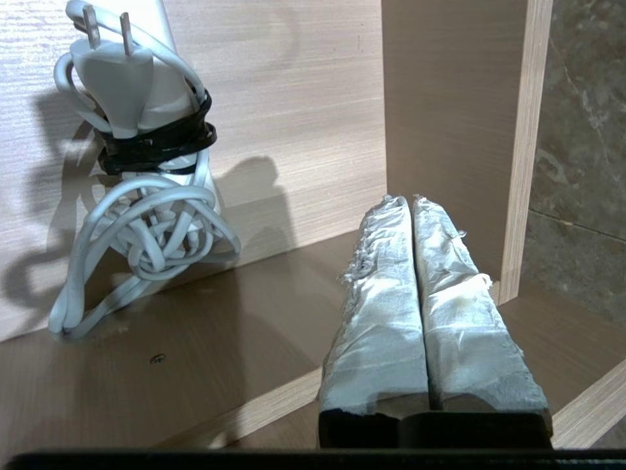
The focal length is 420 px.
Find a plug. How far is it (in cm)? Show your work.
Pixel: (114, 66)
Opposite edges: (85, 86), (147, 49)
Span in pixels = √((147 - 85)² + (86 - 49)²) = 72 px
Real span ≈ 2.8 cm
Depth = focal length · real span / span in pixels = 420 · 2.8 / 72 = 16.3 cm
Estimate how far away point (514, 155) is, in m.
0.21
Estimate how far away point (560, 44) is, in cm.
29.2
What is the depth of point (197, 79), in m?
0.20
